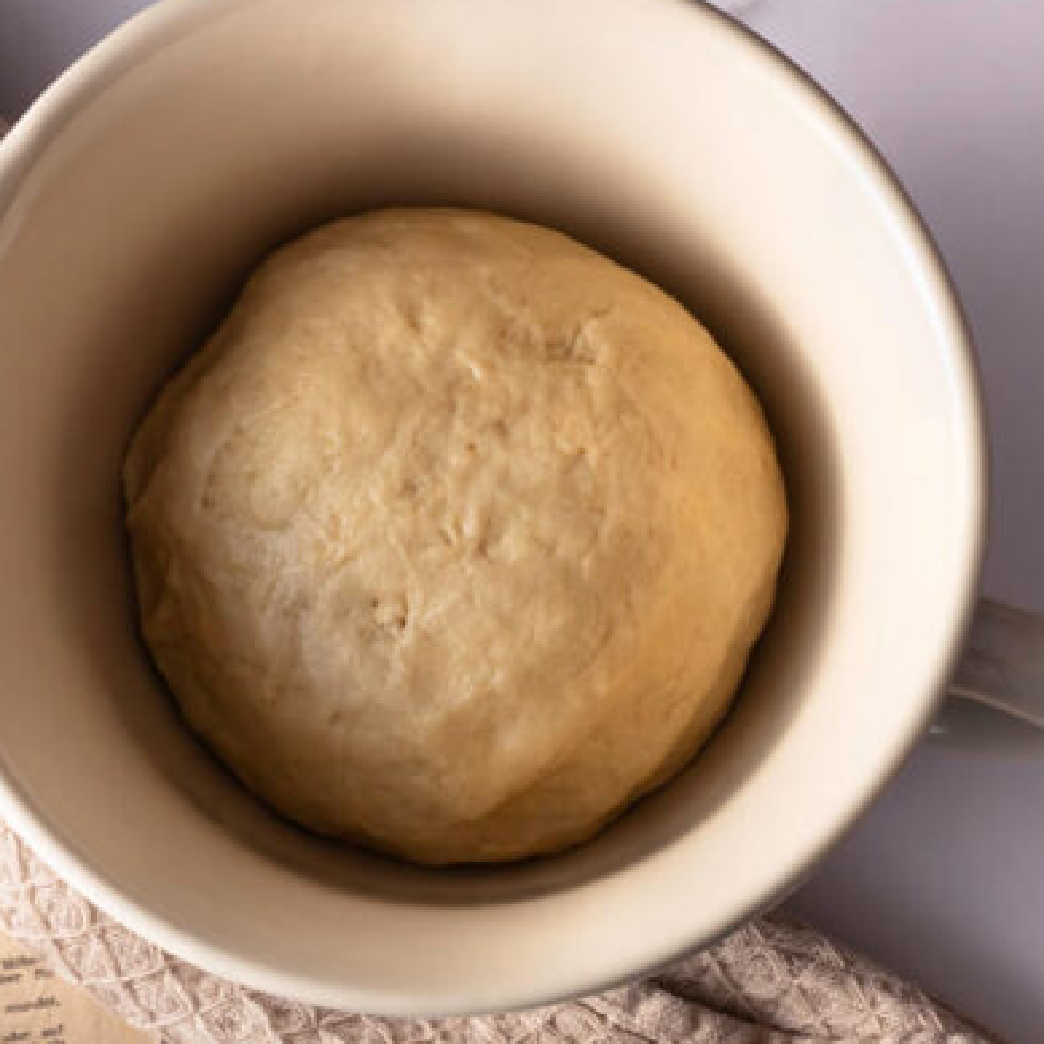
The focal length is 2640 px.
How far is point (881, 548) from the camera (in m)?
0.450
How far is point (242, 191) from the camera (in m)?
0.471
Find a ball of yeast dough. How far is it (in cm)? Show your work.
Pixel: (452, 532)
Opposite edges: (232, 312), (688, 758)
Size in pixels = sqrt((688 - 232)^2 + (758 - 312)^2) = 638 px
True size: about 11.0 cm
Depth = focal length * true size / size in pixels = 2640 * 11.0 / 638 = 45.5 cm
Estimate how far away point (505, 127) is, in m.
0.467
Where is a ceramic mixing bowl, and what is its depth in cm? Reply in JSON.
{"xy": [272, 157], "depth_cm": 46.7}
